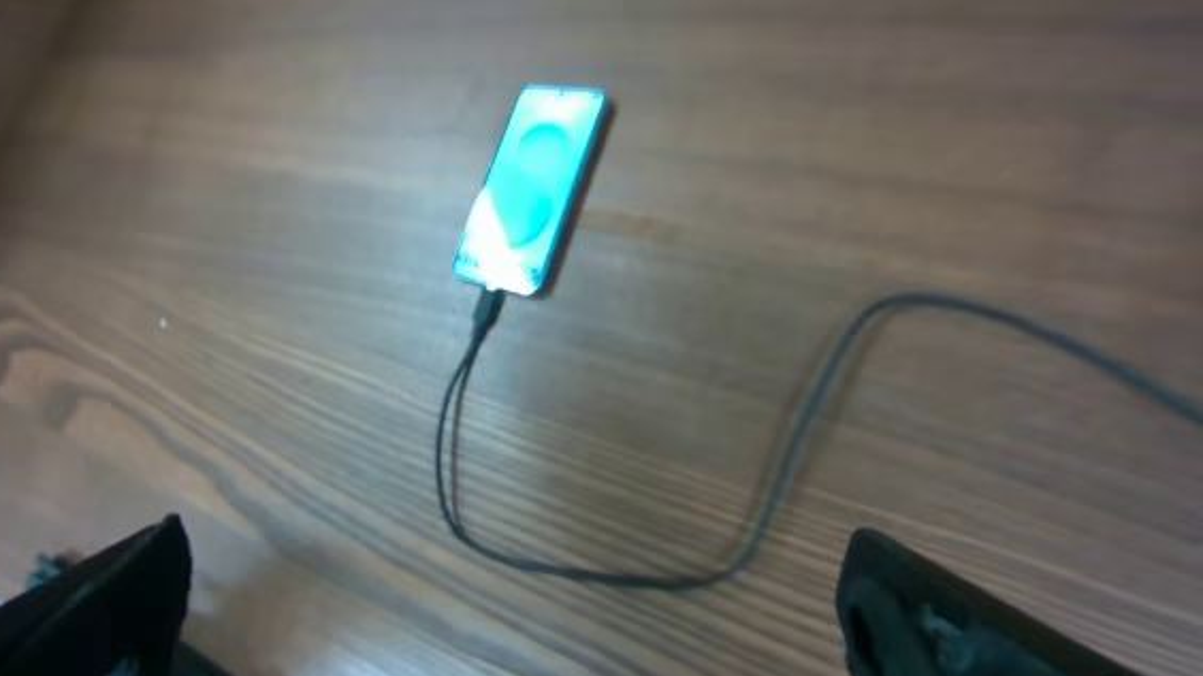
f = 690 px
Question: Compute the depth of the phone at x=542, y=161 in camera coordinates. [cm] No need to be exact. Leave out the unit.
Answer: 47

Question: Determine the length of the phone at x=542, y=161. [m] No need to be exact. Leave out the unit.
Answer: 0.15

